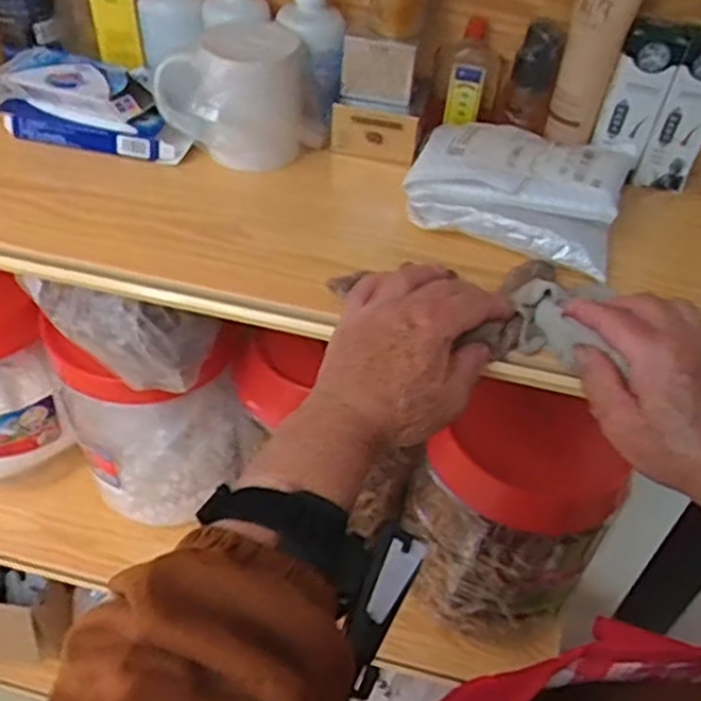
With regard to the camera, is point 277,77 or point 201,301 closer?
point 201,301

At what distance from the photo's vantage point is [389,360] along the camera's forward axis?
423 mm

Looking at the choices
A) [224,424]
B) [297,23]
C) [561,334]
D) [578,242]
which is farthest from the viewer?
[224,424]

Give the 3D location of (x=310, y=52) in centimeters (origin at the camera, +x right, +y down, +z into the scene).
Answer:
(-3.3, -24.5, 61.4)

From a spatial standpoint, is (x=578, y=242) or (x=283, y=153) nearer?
(x=578, y=242)

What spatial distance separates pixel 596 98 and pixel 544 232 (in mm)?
145

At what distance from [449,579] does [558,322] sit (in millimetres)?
404

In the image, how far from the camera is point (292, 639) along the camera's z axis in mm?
309

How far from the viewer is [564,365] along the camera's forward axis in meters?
0.485

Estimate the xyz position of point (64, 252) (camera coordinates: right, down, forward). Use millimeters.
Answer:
(-209, -72, 546)

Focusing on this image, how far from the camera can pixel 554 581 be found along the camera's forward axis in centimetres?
74.9

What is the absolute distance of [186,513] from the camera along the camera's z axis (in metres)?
0.923

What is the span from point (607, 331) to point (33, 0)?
22.00 inches

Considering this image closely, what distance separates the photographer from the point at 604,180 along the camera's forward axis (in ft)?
1.848

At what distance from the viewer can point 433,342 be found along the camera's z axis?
1.429 feet

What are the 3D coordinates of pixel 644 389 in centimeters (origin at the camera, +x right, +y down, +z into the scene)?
(16.6, 2.2, 42.2)

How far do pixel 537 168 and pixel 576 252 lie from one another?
0.236 feet

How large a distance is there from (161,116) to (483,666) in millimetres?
679

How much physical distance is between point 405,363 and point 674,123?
35.7cm

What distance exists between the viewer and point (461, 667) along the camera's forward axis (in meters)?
0.849

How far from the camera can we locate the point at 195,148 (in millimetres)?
632

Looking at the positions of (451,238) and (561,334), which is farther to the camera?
(451,238)

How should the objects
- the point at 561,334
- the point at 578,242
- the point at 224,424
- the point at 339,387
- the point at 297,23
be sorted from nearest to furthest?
the point at 339,387 < the point at 561,334 < the point at 578,242 < the point at 297,23 < the point at 224,424
